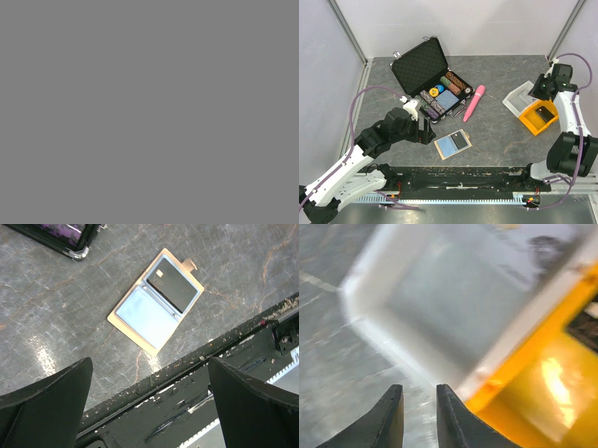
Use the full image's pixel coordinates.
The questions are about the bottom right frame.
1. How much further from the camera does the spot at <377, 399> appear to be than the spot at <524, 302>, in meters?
roughly 0.058 metres
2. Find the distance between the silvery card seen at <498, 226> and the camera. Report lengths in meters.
roughly 0.252 metres
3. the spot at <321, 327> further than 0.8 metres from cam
no
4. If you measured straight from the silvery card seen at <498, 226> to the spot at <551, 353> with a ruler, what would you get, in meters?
roughly 0.111 metres
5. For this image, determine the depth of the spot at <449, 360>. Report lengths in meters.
roughly 0.292 metres
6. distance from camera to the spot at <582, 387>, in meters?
roughly 0.280 metres
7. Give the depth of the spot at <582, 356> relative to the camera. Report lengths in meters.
roughly 0.275 metres
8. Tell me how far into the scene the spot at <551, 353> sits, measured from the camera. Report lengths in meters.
roughly 0.281 metres
